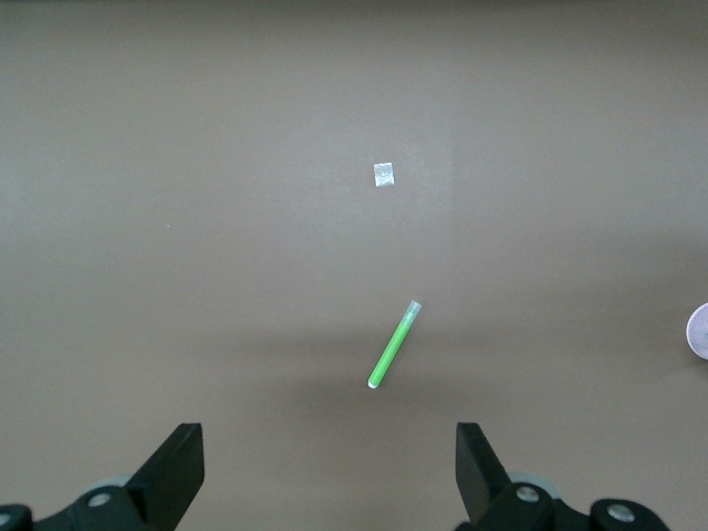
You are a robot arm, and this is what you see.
The camera is separated from pixel (547, 318) by 57.1 cm.
Measured from the camera, pixel (267, 428) is 59.7 cm away.
Between pixel (267, 428) and pixel (445, 410), the distance is 24.8 cm.
